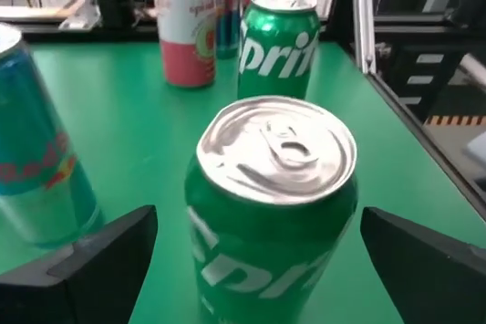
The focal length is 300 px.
what's the in-plane offset to the blue can near (17, 137) from the tool tip's line
A. 11.3 cm to the left; 2.1 cm up B. 11.3 cm to the right; 2.1 cm down C. 11.3 cm to the left; 2.1 cm down D. 11.3 cm to the right; 2.1 cm up
A
Give me the depth of the blue can near (17, 137).
A. 13.9 cm B. 30.0 cm C. 139.0 cm D. 64.5 cm
A
